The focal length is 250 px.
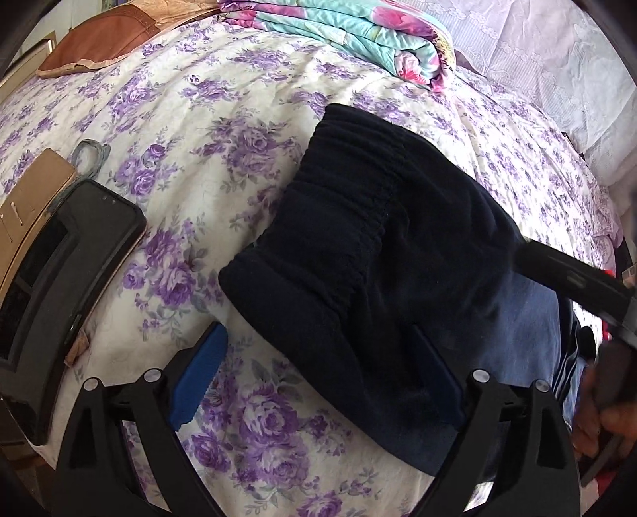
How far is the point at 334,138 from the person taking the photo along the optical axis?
0.370 feet

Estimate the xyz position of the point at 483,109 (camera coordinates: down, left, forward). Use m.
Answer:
(-0.372, -0.412, 0.410)

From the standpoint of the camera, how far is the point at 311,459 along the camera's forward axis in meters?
0.083

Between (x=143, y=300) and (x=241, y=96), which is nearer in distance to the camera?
(x=143, y=300)

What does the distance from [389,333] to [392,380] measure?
0.069ft

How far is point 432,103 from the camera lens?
0.847 feet

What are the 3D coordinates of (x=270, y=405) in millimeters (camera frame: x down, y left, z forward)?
(63, 20, 91)

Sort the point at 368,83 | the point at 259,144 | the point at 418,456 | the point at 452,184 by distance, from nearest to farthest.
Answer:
the point at 418,456, the point at 452,184, the point at 259,144, the point at 368,83

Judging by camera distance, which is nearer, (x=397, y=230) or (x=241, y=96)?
(x=397, y=230)

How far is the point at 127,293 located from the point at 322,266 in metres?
0.092

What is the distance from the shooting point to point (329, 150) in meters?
0.112

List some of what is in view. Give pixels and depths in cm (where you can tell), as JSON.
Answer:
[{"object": "phone", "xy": [60, 278]}, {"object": "bed", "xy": [207, 131], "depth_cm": 14.4}]

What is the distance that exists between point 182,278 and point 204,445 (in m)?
0.077

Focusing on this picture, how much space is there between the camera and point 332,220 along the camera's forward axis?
0.334 feet

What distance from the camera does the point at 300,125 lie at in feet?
0.554

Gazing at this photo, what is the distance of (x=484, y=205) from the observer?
4.53 inches

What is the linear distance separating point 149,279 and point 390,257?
11.3 cm

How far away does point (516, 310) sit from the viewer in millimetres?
126
